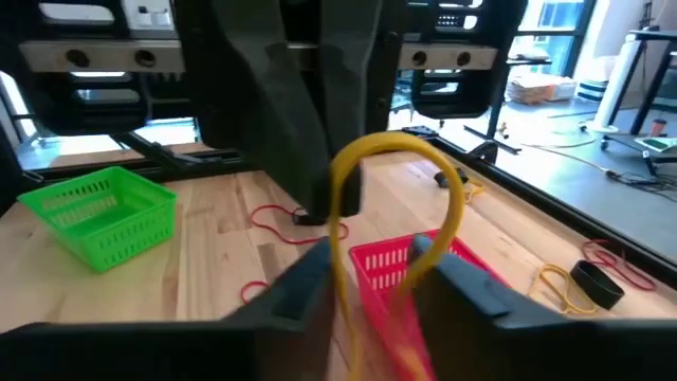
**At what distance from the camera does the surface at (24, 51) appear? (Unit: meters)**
I'd estimate 0.106 meters.

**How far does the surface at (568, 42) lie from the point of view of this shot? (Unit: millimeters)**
The camera is 4765 millimeters from the surface at (568, 42).

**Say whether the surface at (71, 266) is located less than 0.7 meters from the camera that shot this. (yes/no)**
Yes

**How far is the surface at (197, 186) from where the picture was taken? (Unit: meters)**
That's 0.555 meters.

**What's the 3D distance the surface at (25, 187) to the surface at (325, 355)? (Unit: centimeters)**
Looks like 62.9 centimeters.

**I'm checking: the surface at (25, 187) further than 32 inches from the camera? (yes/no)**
No

